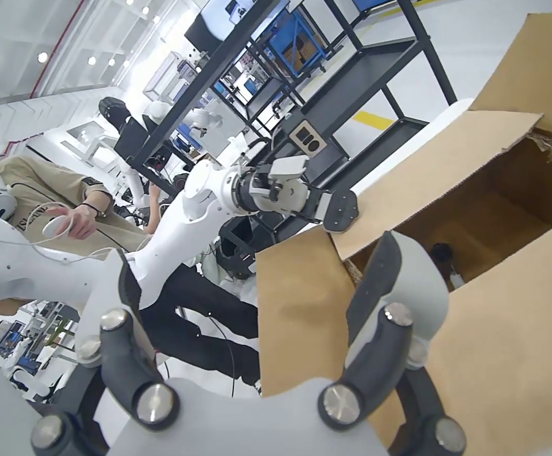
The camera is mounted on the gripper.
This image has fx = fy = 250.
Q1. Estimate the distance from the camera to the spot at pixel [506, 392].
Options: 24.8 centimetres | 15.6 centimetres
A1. 15.6 centimetres

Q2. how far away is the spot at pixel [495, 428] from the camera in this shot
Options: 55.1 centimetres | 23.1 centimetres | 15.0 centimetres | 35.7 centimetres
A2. 15.0 centimetres

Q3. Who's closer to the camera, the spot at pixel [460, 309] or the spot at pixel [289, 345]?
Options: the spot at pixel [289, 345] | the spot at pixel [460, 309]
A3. the spot at pixel [460, 309]

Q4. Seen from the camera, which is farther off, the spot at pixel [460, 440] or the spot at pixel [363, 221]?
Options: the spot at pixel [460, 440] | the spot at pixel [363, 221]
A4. the spot at pixel [363, 221]

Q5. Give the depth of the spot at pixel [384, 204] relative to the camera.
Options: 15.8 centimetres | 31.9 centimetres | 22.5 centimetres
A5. 31.9 centimetres

